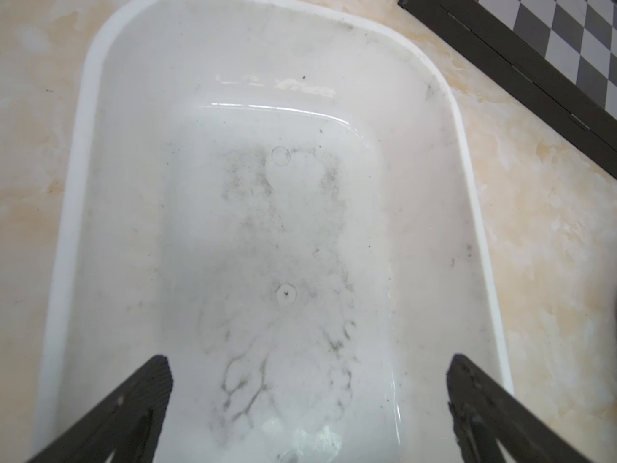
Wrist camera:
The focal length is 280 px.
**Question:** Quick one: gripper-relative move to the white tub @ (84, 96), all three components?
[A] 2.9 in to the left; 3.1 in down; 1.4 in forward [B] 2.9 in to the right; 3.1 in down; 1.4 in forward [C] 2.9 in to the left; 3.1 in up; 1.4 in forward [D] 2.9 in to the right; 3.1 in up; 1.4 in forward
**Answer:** [C]

